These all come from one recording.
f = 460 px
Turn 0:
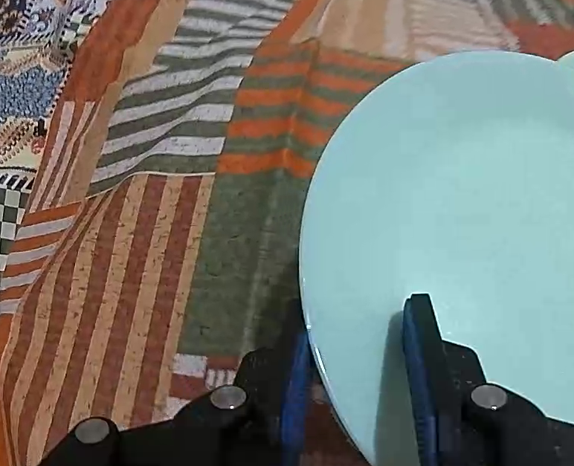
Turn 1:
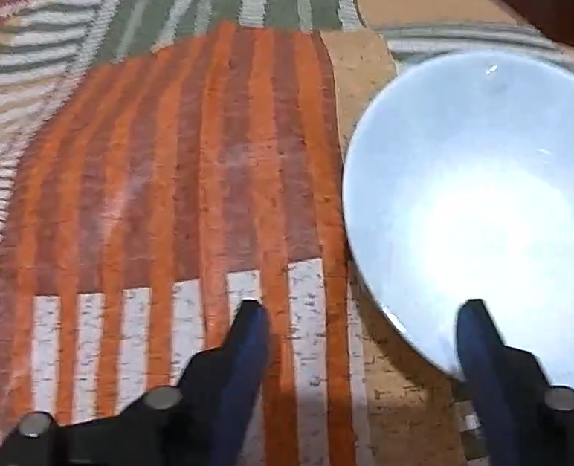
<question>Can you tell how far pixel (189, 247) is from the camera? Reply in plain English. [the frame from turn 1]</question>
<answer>The camera sees pixel (189, 247) at a depth of 177 millimetres.</answer>
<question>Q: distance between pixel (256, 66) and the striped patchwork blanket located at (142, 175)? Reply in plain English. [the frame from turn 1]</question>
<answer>The distance separating pixel (256, 66) and the striped patchwork blanket located at (142, 175) is roughly 83 millimetres.</answer>
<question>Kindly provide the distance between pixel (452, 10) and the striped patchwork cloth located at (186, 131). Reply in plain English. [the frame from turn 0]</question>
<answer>distance from pixel (452, 10) to the striped patchwork cloth located at (186, 131) is roughly 294 millimetres</answer>
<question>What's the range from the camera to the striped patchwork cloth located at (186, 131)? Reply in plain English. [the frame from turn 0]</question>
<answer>The z-distance from the camera to the striped patchwork cloth located at (186, 131) is 268 millimetres.</answer>
